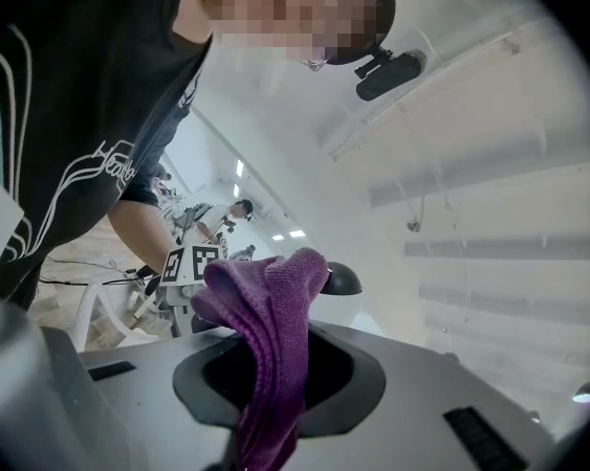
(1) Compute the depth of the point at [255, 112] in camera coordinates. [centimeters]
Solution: 258 cm
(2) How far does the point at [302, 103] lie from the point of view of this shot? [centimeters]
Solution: 238 cm
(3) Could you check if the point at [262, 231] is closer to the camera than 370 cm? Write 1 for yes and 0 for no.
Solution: 0
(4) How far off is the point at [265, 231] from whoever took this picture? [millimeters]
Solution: 7807 mm
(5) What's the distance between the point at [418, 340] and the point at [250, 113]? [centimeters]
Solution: 801 cm
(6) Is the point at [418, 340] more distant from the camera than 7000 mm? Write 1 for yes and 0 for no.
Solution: 0
